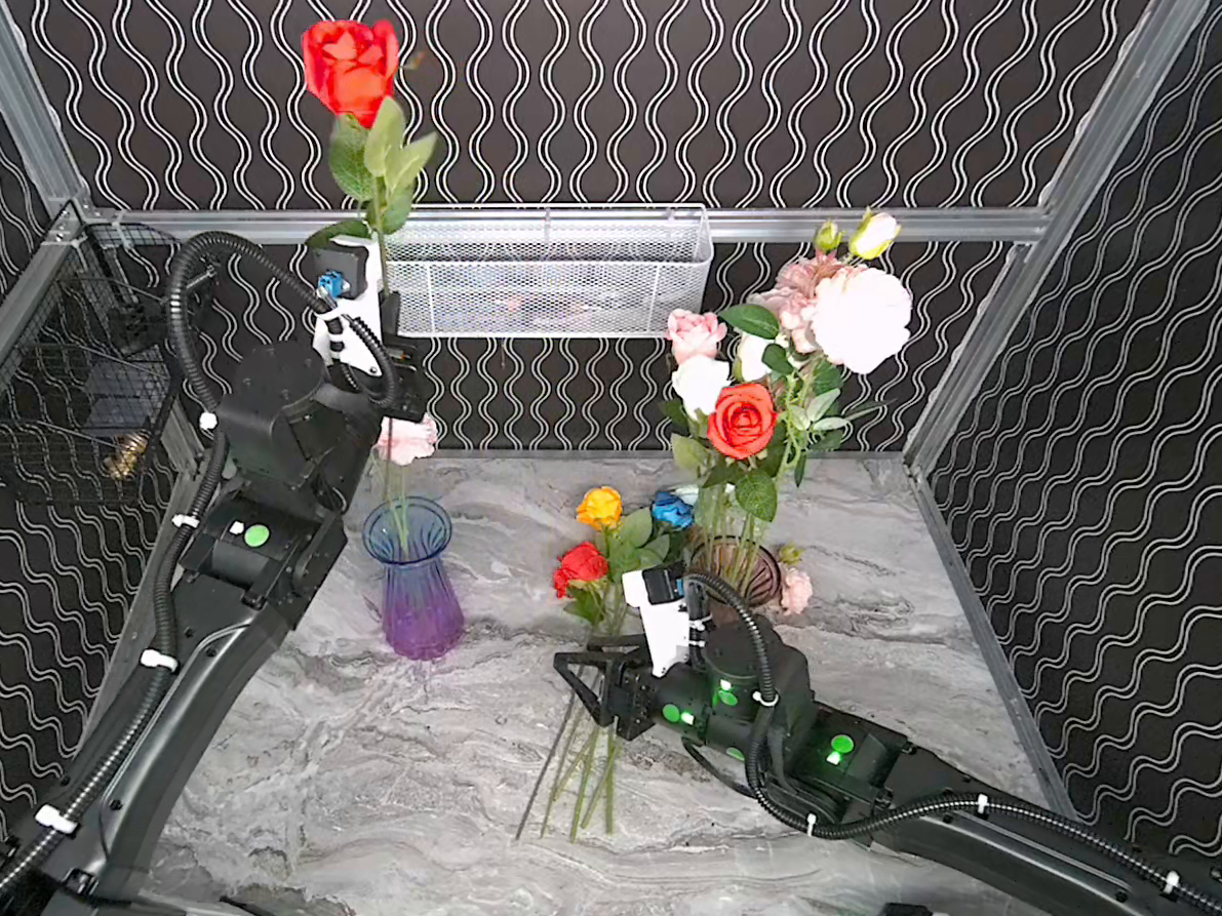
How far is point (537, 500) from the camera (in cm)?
116.0
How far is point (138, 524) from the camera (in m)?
1.123
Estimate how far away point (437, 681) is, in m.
0.979
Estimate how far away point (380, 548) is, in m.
0.865
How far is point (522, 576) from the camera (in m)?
1.072
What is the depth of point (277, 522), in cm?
49.5
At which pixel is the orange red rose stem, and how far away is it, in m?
(743, 419), 0.636 m
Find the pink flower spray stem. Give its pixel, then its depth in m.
(757, 389), 0.635 m
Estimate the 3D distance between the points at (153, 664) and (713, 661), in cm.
37.3
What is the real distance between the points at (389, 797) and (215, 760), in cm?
21.6
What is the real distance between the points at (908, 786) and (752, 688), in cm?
12.6
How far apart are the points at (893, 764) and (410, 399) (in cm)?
43.8
